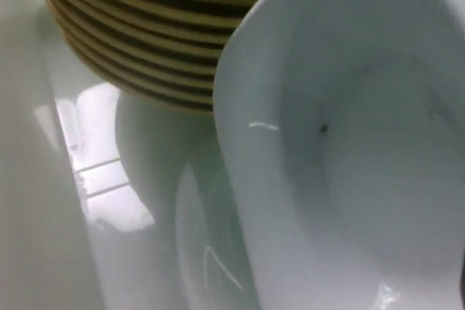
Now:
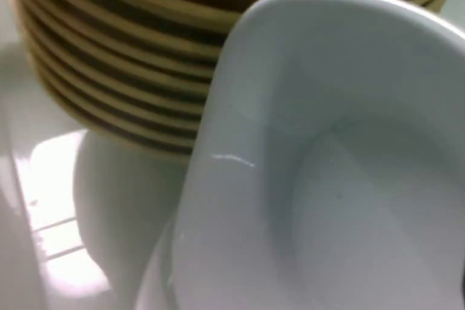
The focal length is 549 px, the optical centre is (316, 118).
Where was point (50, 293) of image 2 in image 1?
[92, 226]
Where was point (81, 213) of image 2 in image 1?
[116, 156]
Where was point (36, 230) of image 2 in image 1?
[78, 171]
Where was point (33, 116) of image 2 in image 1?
[70, 68]
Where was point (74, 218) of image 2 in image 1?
[110, 160]
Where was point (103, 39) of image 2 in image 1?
[105, 8]
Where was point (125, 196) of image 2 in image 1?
[154, 140]
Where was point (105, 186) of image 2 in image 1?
[136, 131]
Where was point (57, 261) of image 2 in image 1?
[97, 198]
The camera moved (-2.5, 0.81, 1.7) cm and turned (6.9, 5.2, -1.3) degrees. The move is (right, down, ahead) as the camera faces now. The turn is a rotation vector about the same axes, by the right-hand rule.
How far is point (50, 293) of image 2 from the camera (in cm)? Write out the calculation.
In image 1: (92, 226)
Lens distortion: small
With the camera's turn undone = (92, 226) rotated by (-6.9, -5.2, 1.3) degrees = (20, 297)
Parallax in x = 20 − 50 = -30 px
Pixels from centre = 20 − 316 = -296 px
Depth = (focal length × move right − pixels from centre × move ahead) ÷ parallax = (549 × (-2.5) − (-296) × 1.7) ÷ (-30) = (-1372.5 − (-503.2)) ÷ (-30) = -869.3 ÷ (-30) = 29.0 cm
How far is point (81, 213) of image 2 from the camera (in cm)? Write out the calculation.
In image 1: (116, 156)
Lens distortion: small
With the camera's turn undone = (116, 156) rotated by (-6.9, -5.2, 1.3) degrees = (52, 221)
Parallax in x = 52 − 81 = -29 px
Pixels from centre = 52 − 316 = -264 px
Depth = (focal length × move right − pixels from centre × move ahead) ÷ parallax = (549 × (-2.5) − (-264) × 1.7) ÷ (-29) = (-1372.5 − (-448.8)) ÷ (-29) = -923.7 ÷ (-29) = 31.9 cm
